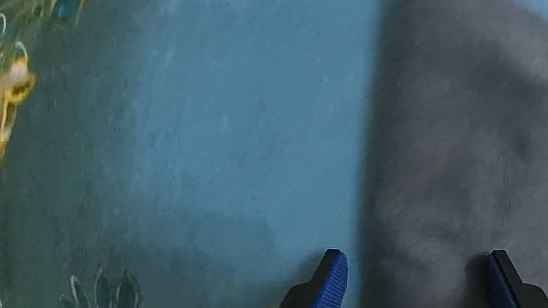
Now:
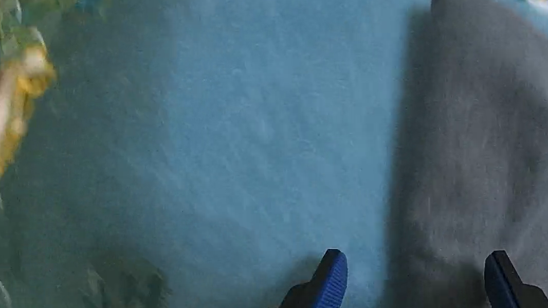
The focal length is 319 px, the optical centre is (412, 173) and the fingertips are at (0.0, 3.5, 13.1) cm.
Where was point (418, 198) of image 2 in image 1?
[391, 194]
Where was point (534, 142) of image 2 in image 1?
[524, 127]
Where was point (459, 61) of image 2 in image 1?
[434, 39]
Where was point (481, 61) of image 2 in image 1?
[459, 38]
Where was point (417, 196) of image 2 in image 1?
[390, 191]
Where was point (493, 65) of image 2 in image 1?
[472, 41]
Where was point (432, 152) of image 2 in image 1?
[407, 140]
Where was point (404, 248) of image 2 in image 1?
[380, 248]
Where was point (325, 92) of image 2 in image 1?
[292, 84]
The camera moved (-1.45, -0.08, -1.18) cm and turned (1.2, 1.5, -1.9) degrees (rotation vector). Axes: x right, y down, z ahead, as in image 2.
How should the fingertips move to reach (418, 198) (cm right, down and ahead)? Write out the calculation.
In image 1: (391, 194)
Lens distortion: small
With the camera's turn undone = (391, 194) rotated by (-1.2, -1.5, 1.9) degrees = (382, 200)
Parallax in x = 382 - 418 = -36 px
Pixels from centre = 382 - 412 = -30 px
Depth = (focal length · move right - pixels from centre · move ahead) / parallax = (319 · (-1.45) - (-30) · (-1.18)) / (-36) = (-462.55 - 35.4) / (-36) = -497.95 / (-36) = 13.8 cm
Right of the camera = (x - centre x) · depth / focal length = (418 - 412) · 13.8 / 319 = 0.3 cm
Down from the camera = (y - centre y) · depth / focal length = (198 - 173) · 13.8 / 319 = 1.1 cm
Offset = (right, down, depth) - fingertips = (0.3, 1.1, 13.8) - (0.0, 3.5, 13.1) = (0.3, -2.4, 0.7) cm
Between the fingers? no
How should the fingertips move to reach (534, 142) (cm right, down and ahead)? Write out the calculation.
In image 1: (524, 127)
Lens distortion: too large to triangulate
Depth by eye ≈ 14.8 cm
Right of the camera ≈ 6.0 cm
Down from the camera ≈ -1.5 cm
Offset = (right, down, depth) - fingertips = (6.0, -1.5, 14.8) - (0.0, 3.5, 13.1) = (6.0, -5.0, 1.7) cm
Between the fingers? no
